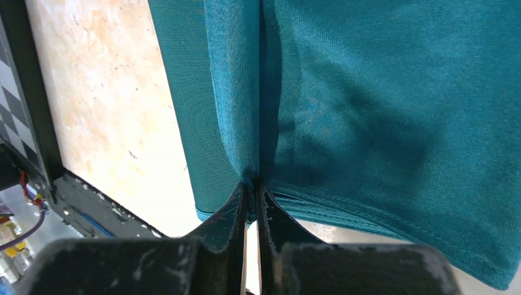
- fingertip distance (the cloth at pixel 369,104): 7 centimetres.
